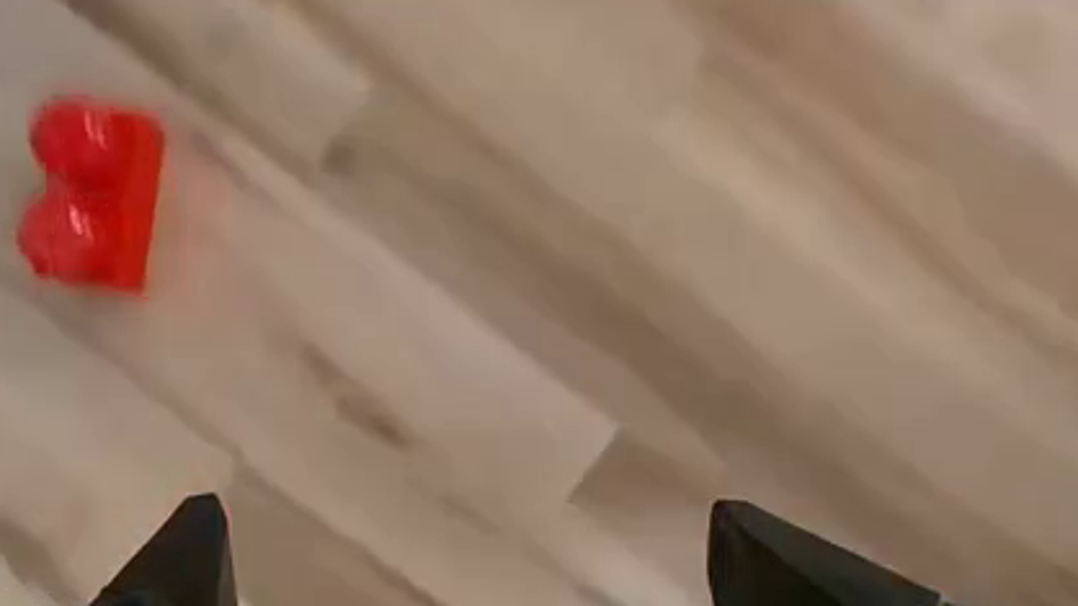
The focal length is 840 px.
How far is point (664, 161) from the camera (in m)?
0.295
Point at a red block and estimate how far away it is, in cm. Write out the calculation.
Pixel: (99, 143)
Edge pixels: (78, 282), (102, 101)
Size in the image = √((102 - 78)² + (282 - 101)²) = 183 px
Actual size ≈ 6.2 cm
Depth = focal length × actual size / size in the image = 840 × 6.2 / 183 = 28.5 cm
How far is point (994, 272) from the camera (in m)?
0.289
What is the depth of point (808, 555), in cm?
8.6
